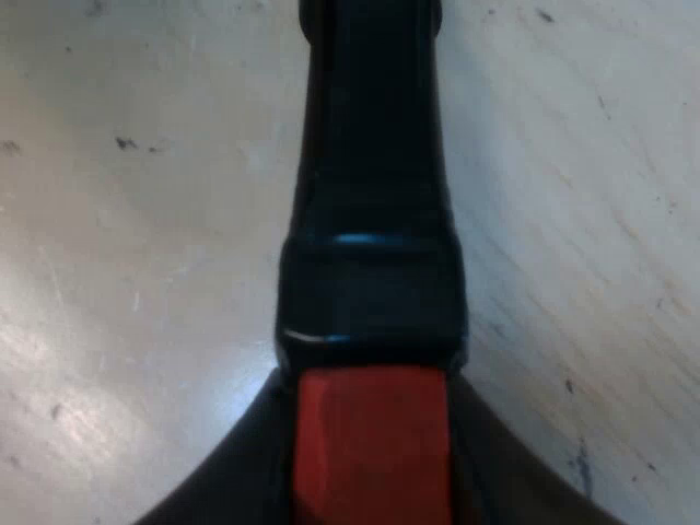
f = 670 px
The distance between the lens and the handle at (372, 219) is ninety-six millimetres.
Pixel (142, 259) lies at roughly one hundred forty-eight millimetres from the camera.
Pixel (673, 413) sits one hundred forty-three millimetres from the camera.
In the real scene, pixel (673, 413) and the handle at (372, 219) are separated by eighty-eight millimetres, point to point.
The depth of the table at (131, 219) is one hundred fifty millimetres.
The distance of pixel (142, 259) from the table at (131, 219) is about ten millimetres.
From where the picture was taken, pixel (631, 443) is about one hundred forty-two millimetres away.
